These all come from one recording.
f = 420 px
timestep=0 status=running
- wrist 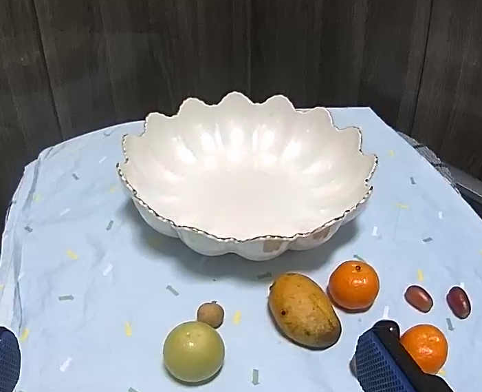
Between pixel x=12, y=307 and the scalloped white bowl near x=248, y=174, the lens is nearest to pixel x=12, y=307.
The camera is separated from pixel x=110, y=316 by 35.3 centimeters.
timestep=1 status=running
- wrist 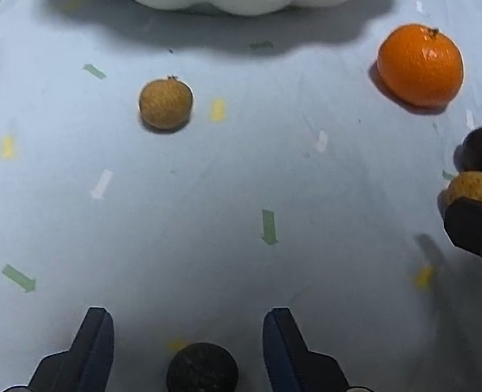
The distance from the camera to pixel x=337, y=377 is 8.5 centimeters.
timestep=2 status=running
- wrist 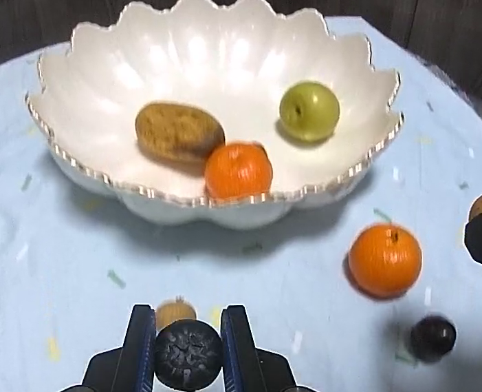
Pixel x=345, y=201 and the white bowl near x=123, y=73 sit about 23.0 centimeters from each other.
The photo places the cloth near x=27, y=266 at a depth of 24.7 centimeters.
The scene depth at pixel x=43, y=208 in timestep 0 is 46.3 centimeters.
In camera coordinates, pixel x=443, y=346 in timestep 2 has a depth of 21.0 centimeters.
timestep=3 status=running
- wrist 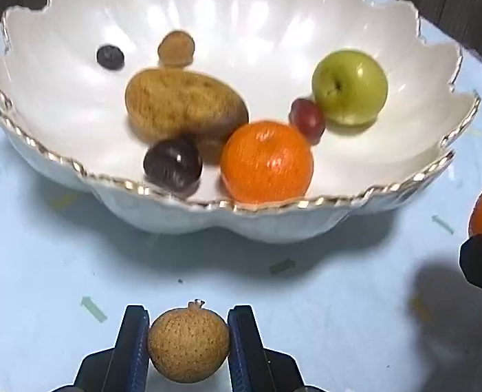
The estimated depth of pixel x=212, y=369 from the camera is 10.8 centimeters.
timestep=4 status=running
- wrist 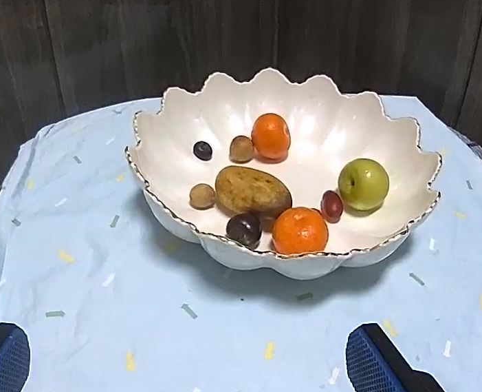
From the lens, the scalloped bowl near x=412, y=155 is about 38.8 centimeters away.
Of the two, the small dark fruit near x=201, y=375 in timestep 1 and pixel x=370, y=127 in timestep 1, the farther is pixel x=370, y=127 in timestep 1.
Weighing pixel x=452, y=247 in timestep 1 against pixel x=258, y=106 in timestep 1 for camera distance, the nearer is pixel x=452, y=247 in timestep 1.
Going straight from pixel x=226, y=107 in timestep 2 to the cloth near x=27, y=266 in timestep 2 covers 21.5 centimeters.
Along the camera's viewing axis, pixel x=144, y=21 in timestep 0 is 65.8 centimeters out.
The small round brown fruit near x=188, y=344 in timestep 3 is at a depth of 10.3 centimeters.
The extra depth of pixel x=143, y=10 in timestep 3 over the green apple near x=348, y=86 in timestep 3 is 6.5 centimeters.
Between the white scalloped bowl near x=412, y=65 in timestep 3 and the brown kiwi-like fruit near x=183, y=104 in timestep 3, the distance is 16.0 centimeters.
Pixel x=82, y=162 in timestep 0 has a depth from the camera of 54.6 centimeters.
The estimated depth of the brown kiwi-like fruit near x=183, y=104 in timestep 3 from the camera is 20.8 centimeters.
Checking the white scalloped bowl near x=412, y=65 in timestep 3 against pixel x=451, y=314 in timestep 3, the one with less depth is pixel x=451, y=314 in timestep 3.
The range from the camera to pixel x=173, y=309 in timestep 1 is 13.6 centimeters.
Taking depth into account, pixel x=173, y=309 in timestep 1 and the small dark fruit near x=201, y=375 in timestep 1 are 2.8 centimeters apart.
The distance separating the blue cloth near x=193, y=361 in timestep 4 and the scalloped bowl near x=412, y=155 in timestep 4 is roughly 27.7 centimeters.
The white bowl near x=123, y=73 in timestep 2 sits 37.1 centimeters from the camera.
